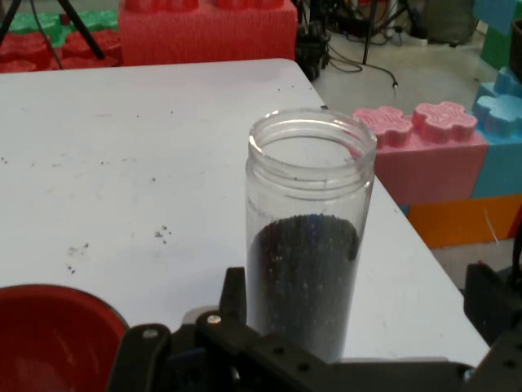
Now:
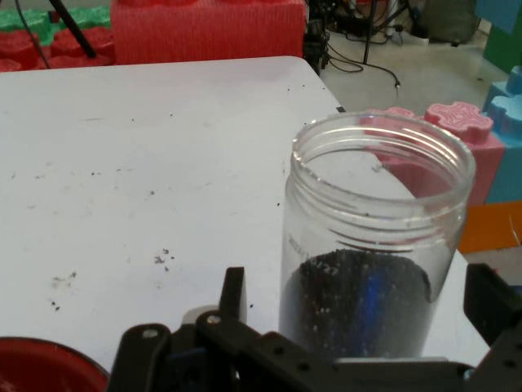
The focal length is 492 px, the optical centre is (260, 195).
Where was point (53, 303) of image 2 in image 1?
[69, 267]
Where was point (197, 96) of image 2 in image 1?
[196, 95]
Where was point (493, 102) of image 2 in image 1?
[478, 102]
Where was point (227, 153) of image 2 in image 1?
[220, 146]
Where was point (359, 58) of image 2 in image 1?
[358, 58]
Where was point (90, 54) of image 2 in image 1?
[99, 55]
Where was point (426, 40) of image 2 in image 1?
[425, 41]
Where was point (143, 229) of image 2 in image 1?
[145, 210]
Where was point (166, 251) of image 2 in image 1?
[165, 228]
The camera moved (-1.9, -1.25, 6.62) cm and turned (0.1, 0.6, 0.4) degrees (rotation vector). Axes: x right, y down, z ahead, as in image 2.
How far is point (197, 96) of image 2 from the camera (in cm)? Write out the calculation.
Same point in image 1: (196, 95)
Lens distortion: small
Without the rotation = (196, 95) rotated by (-0.1, -0.6, -0.4) degrees = (190, 96)
Parallax in x = 190 - 197 = -7 px, too small to triangulate
Depth ≈ 63.2 cm
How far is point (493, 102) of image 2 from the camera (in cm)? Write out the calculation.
Same point in image 1: (478, 102)
Lens distortion: small
Without the rotation = (478, 102) rotated by (-0.1, -0.6, -0.4) degrees = (471, 102)
Parallax in x = 471 - 493 = -22 px
Pixels from centre = 471 - 260 = 211 px
Depth = (focal length × move right - pixels from centre × move ahead) / parallax = (492 × (-1.9) - 211 × 6.62) / (-22) = (-934.8 - 1396.82) / (-22) = -2331.62 / (-22) = 106.0 cm
